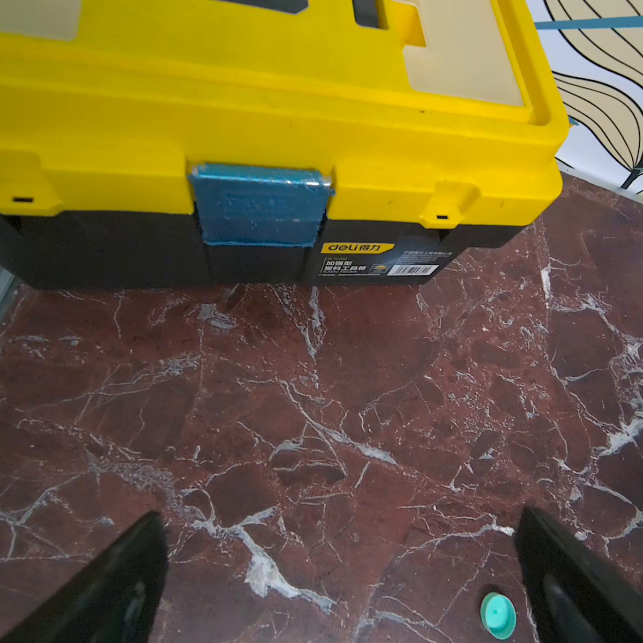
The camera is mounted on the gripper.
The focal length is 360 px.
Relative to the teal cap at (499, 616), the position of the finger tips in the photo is higher.
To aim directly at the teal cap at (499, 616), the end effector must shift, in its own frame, down.
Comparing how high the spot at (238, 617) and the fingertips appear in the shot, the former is lower.
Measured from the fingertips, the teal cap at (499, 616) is 27.6cm away.
